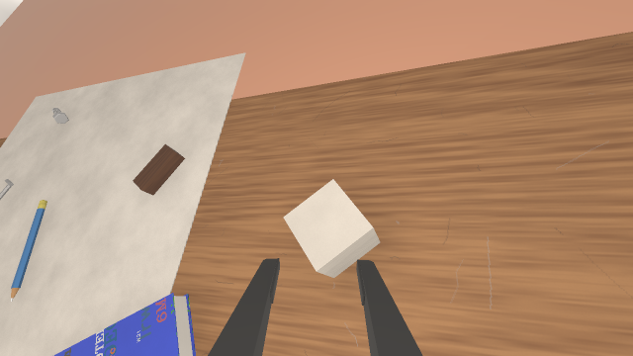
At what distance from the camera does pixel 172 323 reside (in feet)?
0.653

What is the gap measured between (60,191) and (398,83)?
1.448 feet

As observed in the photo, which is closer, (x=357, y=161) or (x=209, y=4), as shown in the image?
(x=357, y=161)

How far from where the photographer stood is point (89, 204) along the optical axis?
12.50 inches

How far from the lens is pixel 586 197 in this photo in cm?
16.8

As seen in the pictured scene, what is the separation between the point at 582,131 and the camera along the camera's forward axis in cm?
18.5

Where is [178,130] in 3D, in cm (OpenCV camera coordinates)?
(-17.1, -5.9, 32.5)

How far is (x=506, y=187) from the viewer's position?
185 mm

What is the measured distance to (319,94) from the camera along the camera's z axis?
27.8 centimetres

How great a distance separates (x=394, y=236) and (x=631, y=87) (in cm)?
19.9

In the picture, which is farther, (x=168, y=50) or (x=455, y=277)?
(x=168, y=50)

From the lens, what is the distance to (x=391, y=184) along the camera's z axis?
0.212 m

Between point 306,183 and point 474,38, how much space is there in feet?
3.807

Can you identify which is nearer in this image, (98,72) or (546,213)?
(546,213)

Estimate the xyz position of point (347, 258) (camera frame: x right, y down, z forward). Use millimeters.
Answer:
(21, 54, 176)

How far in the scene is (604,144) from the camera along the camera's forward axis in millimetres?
177

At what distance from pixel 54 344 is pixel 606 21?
1.557 m
